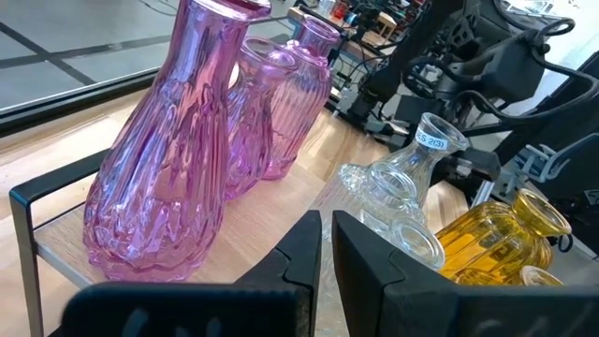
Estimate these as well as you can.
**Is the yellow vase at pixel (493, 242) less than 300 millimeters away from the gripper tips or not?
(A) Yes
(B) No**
(A)

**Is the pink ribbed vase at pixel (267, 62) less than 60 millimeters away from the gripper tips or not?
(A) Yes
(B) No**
(B)

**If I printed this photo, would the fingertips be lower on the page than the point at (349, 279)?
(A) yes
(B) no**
(B)

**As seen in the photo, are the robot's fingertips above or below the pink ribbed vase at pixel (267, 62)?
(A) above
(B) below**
(B)

